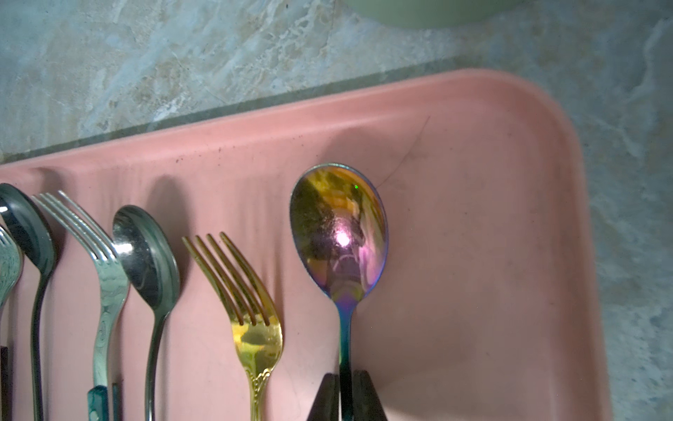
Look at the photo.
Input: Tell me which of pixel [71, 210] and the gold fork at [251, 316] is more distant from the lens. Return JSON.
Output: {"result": "pixel [71, 210]"}
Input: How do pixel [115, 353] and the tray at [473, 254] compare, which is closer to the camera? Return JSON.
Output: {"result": "tray at [473, 254]"}
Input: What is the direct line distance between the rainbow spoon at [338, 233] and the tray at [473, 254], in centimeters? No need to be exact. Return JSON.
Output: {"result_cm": 5}
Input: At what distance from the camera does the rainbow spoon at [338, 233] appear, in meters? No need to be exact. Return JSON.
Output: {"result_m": 0.09}
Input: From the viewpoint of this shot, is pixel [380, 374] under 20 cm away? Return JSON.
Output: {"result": true}
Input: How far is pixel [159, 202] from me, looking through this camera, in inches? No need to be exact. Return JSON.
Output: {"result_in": 5}
